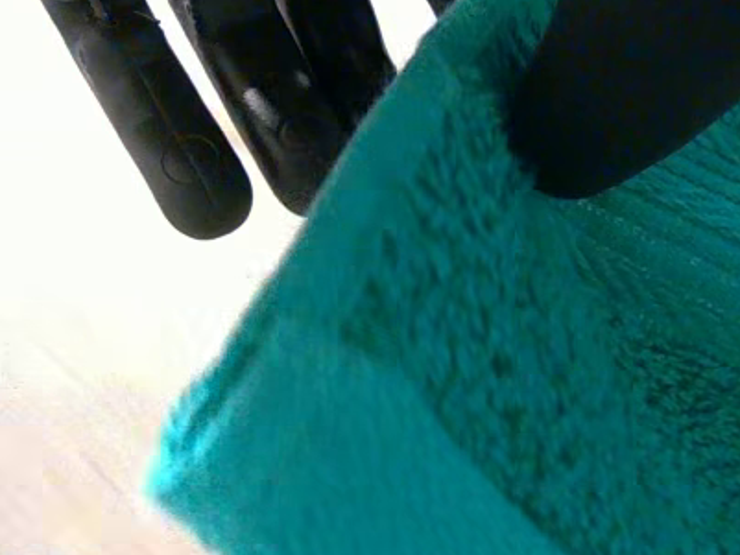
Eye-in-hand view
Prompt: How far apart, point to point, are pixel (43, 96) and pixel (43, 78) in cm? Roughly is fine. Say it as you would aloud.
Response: Two centimetres

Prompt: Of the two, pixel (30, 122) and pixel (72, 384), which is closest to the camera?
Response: Pixel (72, 384)

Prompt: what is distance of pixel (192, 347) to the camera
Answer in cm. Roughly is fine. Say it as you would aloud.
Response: Fifty-three centimetres

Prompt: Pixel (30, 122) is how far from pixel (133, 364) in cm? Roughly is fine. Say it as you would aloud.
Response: Twenty-five centimetres

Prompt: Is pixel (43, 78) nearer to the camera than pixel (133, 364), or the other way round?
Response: Pixel (133, 364)

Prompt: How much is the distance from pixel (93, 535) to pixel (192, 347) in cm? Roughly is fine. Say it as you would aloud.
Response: Thirteen centimetres

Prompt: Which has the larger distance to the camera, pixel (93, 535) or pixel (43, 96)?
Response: Pixel (43, 96)

